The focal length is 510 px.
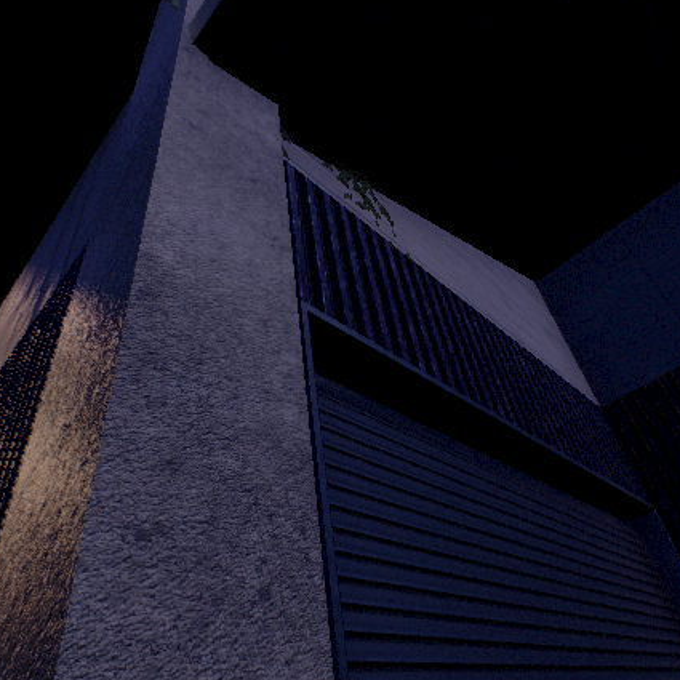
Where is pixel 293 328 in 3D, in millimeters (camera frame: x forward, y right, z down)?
(2137, -187, -42)

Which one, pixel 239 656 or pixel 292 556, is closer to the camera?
pixel 239 656

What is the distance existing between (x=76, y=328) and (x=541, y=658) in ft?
9.43

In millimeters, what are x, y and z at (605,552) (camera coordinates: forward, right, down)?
(4284, 2346, 1876)

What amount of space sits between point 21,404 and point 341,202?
2.58 m

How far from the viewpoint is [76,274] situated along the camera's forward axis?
3.76 metres

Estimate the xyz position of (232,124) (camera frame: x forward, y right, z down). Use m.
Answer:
(2.87, -0.57, -1.15)

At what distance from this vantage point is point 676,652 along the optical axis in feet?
13.6

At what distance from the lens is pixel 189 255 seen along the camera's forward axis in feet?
6.34

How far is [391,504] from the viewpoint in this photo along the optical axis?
100 inches

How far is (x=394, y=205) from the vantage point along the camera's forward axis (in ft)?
16.2

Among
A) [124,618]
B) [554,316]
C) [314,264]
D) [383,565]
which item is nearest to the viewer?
[124,618]

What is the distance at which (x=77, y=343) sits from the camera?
1889 millimetres

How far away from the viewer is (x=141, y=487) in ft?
4.13

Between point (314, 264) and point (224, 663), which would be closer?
point (224, 663)

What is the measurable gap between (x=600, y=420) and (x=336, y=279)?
4.69 metres

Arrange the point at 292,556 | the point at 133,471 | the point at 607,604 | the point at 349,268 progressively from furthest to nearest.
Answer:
the point at 607,604 → the point at 349,268 → the point at 292,556 → the point at 133,471

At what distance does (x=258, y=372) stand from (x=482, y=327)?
11.1 feet

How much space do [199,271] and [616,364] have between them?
6413 mm

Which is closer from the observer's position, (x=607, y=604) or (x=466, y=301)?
(x=607, y=604)

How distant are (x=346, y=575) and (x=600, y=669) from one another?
2.24 meters

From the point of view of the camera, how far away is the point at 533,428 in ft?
13.8

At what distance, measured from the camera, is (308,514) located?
62.4 inches
